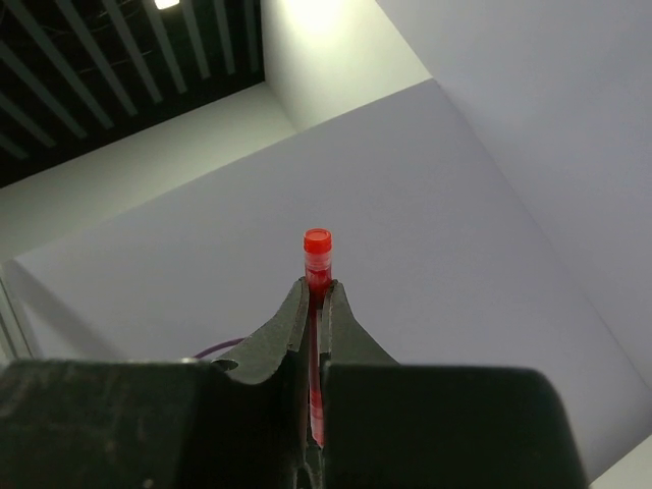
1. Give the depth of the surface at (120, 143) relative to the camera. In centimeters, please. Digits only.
246.2
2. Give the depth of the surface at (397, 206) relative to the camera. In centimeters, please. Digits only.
86.7
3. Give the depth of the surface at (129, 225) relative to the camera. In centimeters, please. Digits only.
77.7
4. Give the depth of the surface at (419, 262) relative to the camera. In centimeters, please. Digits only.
83.7
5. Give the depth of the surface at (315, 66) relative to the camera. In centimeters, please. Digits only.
174.8
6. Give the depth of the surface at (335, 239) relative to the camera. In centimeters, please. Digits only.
82.5
